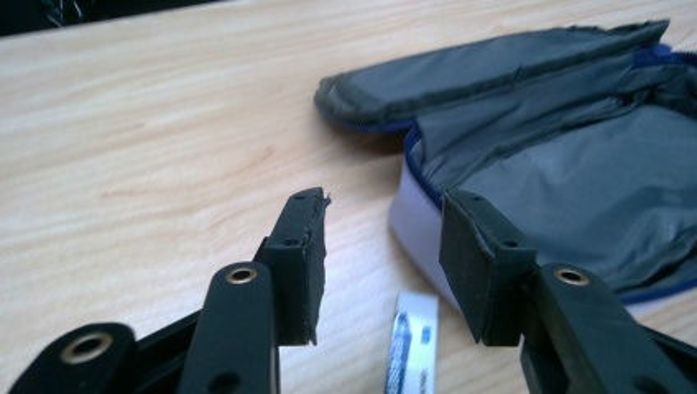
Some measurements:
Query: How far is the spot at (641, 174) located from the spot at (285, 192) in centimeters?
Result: About 19.7 cm
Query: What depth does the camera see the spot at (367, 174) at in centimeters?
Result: About 21.1 cm
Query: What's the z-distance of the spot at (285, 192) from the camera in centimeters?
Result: About 20.2 cm
